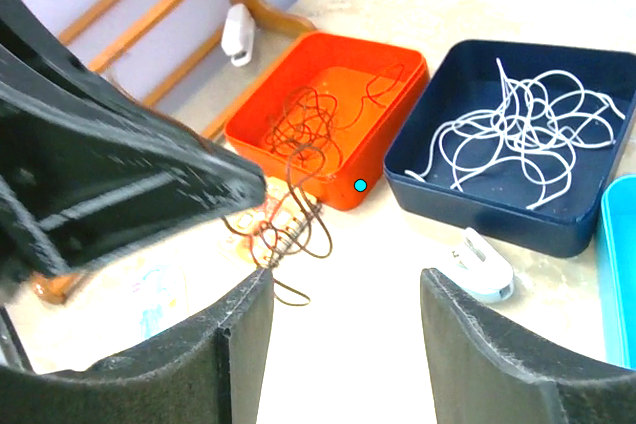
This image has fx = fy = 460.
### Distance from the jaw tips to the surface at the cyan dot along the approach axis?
Along where the gripper points, the separation between its tips and the surface at the cyan dot is 24.6 cm.

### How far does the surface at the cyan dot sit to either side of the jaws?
I need to move sideways to line up with the surface at the cyan dot, and the move is 1.2 cm to the right.

